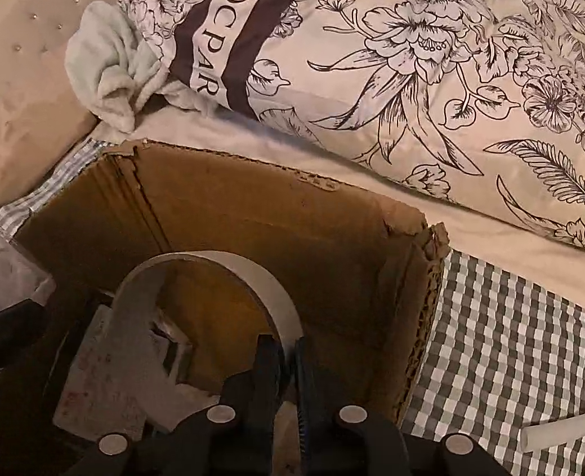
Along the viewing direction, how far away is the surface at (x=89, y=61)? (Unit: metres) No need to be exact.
0.47
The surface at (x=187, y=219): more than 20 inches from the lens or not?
no
